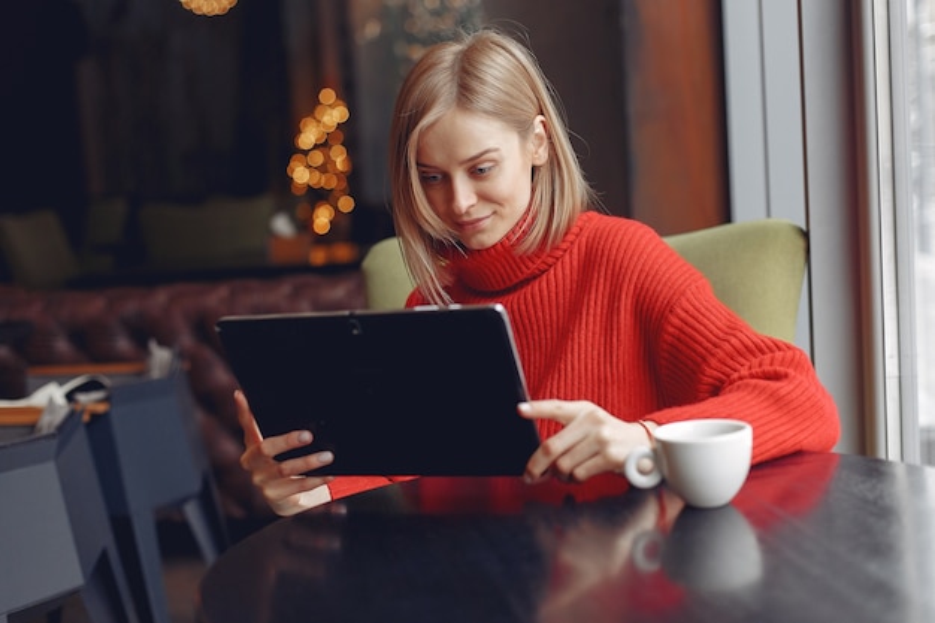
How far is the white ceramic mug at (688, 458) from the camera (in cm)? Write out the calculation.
Opposite edges: (624, 463), (750, 463)
Physical size ≈ 10.7 cm
Size in the image = 750 - 624 = 126 px
Focal length ≈ 1060 px
Distance = focal length · physical size / size in the image = 1060 · 10.7 / 126 = 90.0 cm
